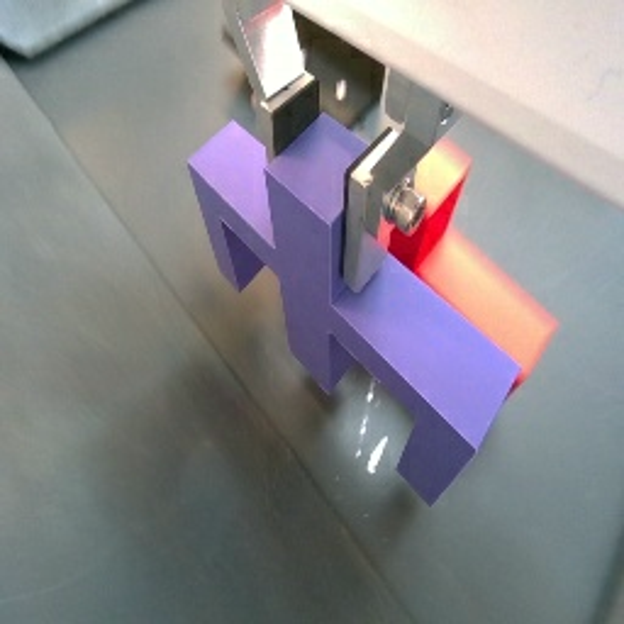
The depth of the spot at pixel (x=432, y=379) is 5.2 in.
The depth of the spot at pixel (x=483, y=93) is 2.5 in.
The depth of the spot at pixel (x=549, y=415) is 9.2 in.
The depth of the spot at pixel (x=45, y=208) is 9.5 in.
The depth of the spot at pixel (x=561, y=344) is 10.0 in.
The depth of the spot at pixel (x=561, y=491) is 8.5 in.
